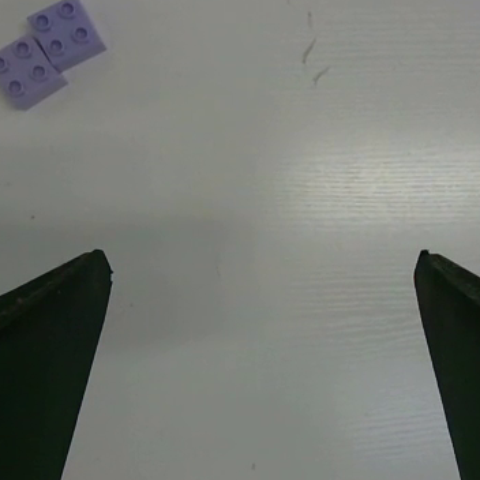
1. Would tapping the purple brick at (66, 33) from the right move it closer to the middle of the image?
no
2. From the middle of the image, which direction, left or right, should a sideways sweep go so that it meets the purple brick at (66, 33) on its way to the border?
left
